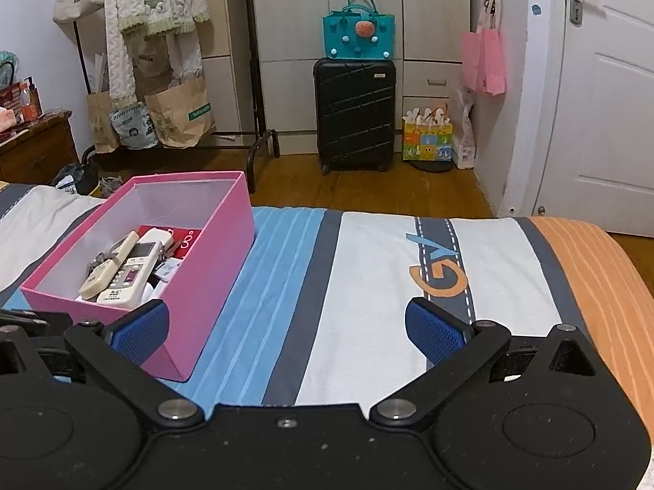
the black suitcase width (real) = 0.4 metres
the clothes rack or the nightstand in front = The nightstand
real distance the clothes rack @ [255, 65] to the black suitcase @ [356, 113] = 0.6 metres
